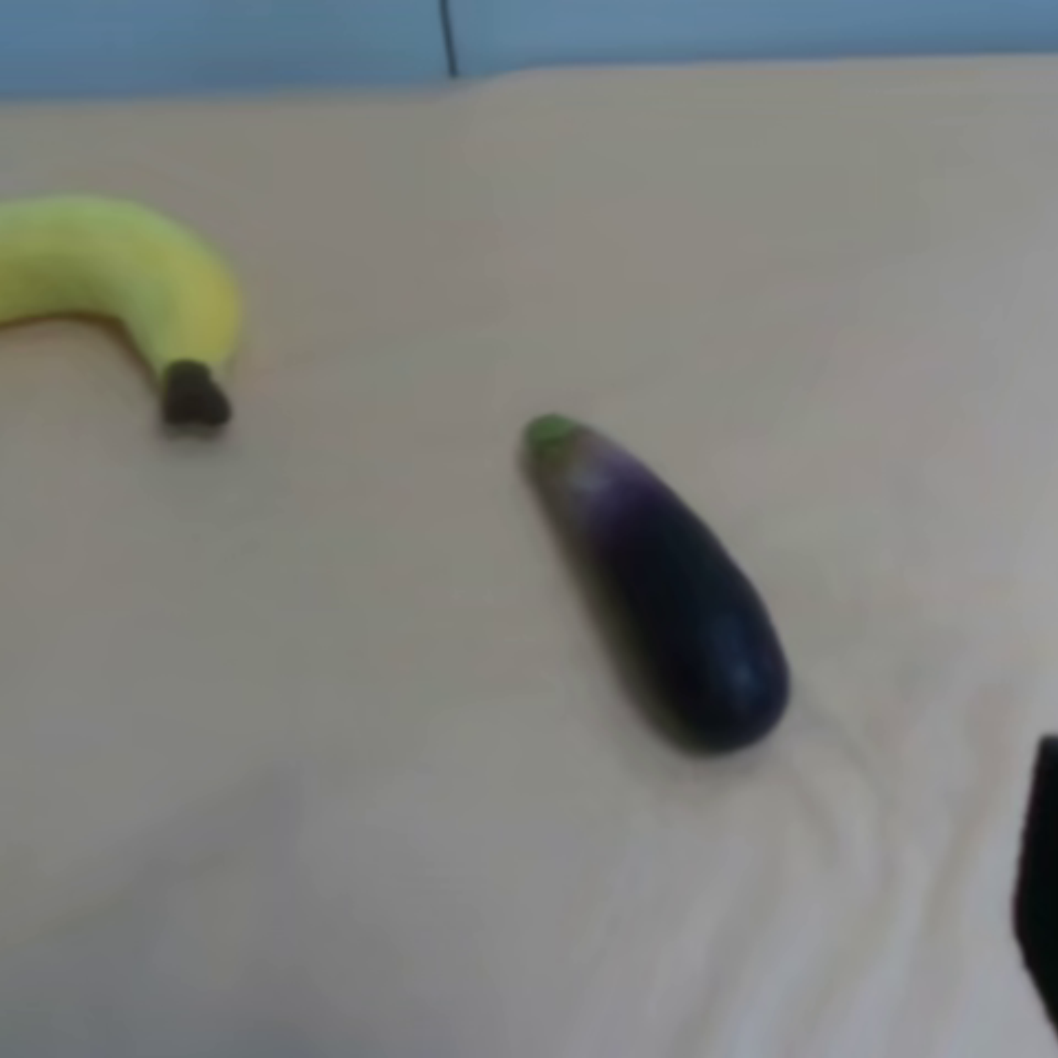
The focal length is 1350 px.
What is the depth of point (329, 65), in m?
0.730
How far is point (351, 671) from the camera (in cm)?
47.8
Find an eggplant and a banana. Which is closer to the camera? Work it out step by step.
Eggplant: pixel (664, 583), depth ≈ 45.4 cm
Banana: pixel (51, 274), depth ≈ 58.4 cm
Compare the depths: 45.4 < 58.4
Answer: eggplant
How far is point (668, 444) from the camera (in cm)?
54.0
